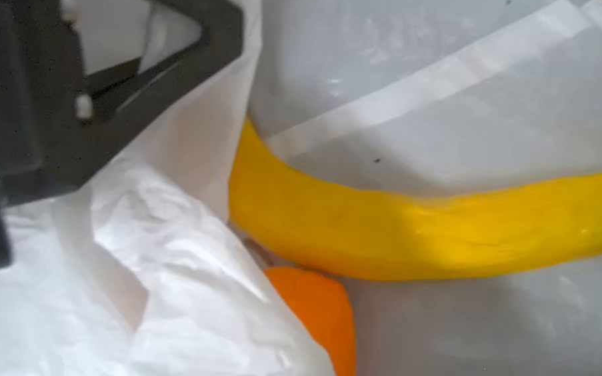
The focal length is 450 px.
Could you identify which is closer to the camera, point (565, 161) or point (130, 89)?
point (130, 89)

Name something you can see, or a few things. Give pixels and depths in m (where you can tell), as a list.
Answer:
- banana (447, 231): 0.151 m
- orange fruit (321, 321)

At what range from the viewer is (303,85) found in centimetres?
19.3

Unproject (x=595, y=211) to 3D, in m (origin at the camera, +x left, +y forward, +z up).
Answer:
(-0.097, 0.141, -0.008)

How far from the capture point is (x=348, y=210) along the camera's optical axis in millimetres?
161

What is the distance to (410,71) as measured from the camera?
182mm

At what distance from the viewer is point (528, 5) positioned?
6.84 inches

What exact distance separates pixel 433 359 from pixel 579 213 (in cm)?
7.0

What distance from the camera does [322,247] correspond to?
158 millimetres

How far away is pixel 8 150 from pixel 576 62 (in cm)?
17.8

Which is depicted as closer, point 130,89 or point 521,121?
point 130,89

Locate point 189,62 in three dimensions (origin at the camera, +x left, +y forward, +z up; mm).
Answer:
(34, 148, 36)

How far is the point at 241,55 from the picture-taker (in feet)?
0.555

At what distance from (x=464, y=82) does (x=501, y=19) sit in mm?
26

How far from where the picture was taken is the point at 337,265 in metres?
0.160

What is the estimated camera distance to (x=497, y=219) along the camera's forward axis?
0.148m

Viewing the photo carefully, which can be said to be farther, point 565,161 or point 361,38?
point 361,38
